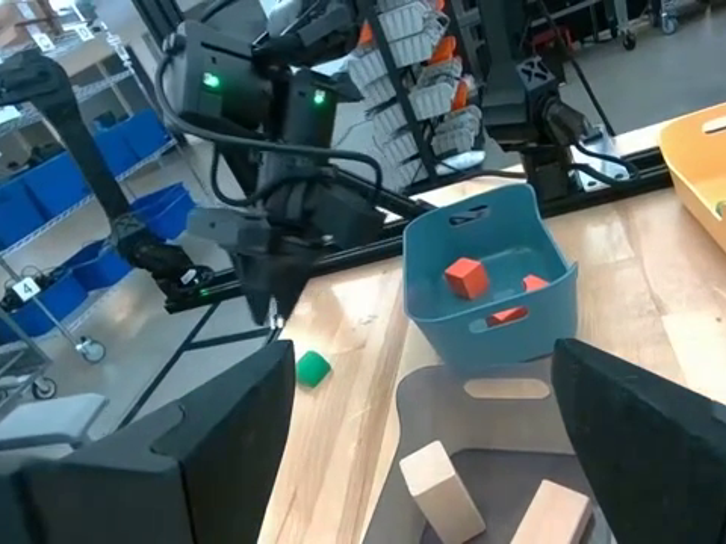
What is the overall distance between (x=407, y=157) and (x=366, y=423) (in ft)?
8.27

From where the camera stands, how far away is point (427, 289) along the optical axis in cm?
50.2

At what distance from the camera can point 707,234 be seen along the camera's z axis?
43.8cm

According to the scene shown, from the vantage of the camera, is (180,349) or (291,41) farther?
(180,349)

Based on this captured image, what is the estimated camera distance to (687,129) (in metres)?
0.47

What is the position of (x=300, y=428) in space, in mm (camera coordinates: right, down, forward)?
(-58, 147, 458)

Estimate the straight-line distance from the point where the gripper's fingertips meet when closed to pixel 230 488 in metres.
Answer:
0.05

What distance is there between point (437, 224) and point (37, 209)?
2984mm

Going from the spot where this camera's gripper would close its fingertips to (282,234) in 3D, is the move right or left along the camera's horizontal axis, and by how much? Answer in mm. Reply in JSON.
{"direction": "left", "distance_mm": 76}

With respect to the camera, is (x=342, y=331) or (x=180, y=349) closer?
(x=342, y=331)

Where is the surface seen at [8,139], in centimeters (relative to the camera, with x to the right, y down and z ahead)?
(-214.0, -79.9, 298.5)

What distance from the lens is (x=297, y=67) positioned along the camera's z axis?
15.21 inches

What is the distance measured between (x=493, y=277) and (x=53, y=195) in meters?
3.07

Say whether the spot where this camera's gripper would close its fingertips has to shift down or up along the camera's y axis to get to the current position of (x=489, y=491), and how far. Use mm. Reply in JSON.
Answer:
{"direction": "down", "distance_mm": 130}

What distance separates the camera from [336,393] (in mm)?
477

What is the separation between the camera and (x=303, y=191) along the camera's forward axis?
0.38m

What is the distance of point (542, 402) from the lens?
327mm

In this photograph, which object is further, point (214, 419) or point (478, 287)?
point (478, 287)

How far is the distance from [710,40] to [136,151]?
148.20 inches

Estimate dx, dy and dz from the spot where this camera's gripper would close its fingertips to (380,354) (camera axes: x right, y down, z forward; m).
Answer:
(0.005, 0.065, 0.390)

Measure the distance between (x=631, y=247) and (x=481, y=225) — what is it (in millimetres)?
148

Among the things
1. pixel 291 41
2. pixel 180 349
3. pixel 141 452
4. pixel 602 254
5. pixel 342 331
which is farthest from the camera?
pixel 180 349

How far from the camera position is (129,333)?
2.85 m

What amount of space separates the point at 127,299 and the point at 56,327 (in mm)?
649

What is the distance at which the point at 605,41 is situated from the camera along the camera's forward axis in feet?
12.11

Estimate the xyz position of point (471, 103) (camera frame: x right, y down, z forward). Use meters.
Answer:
(0.642, -0.996, 2.874)

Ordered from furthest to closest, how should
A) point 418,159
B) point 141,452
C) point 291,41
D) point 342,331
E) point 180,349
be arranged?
1. point 418,159
2. point 180,349
3. point 342,331
4. point 291,41
5. point 141,452
